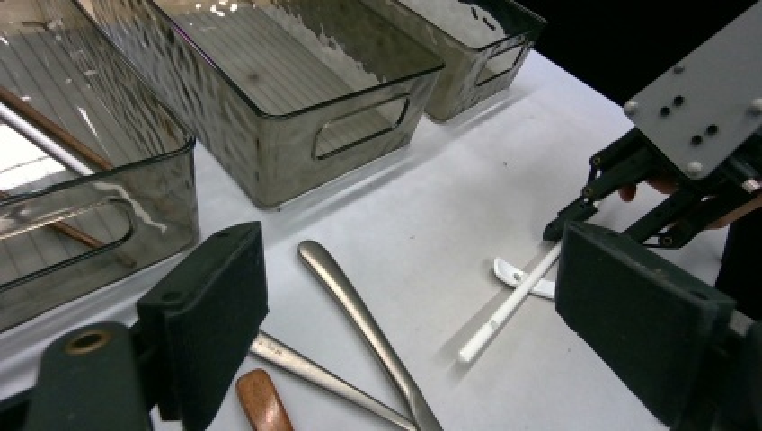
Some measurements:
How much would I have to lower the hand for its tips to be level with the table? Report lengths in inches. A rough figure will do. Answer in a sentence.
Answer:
To bring its tips level with the table, the hand must descend 5 in.
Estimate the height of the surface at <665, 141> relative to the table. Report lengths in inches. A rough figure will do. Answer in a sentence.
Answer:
The surface at <665, 141> is 5 in above the table.
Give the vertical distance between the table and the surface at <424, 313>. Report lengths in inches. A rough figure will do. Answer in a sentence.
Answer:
The surface at <424, 313> is 0 in above the table.
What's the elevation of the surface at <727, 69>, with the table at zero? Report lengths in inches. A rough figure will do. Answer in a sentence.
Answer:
Measured up from the table, the surface at <727, 69> is at 6 in.
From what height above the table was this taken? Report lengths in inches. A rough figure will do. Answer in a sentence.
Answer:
The lens's height over the table is 8 in.
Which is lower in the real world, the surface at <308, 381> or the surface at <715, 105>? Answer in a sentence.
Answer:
The one that's lower is the surface at <308, 381>.
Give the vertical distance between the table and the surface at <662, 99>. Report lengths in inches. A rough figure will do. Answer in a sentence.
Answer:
Measured up from the table, the surface at <662, 99> is at 5 in.
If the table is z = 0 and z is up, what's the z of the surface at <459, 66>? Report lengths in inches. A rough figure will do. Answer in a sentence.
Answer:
The surface at <459, 66> is 2 in above the table.
